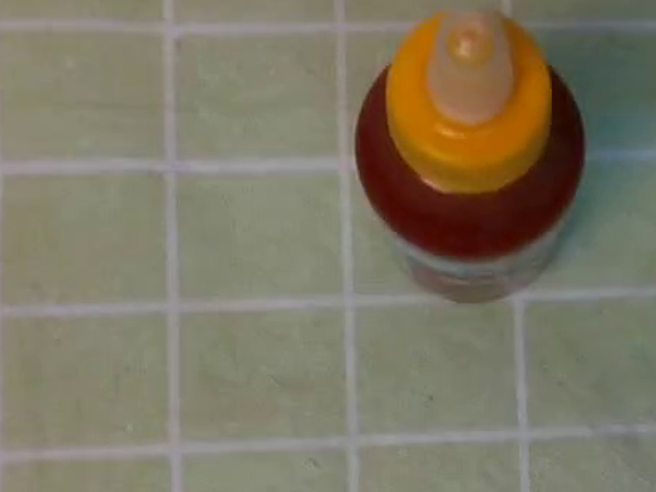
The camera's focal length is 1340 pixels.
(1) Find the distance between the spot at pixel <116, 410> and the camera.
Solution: ~0.391 metres
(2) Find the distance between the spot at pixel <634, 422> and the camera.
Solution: ~0.374 metres
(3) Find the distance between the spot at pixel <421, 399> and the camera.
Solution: ~0.382 metres
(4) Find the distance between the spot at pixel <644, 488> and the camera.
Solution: ~0.371 metres
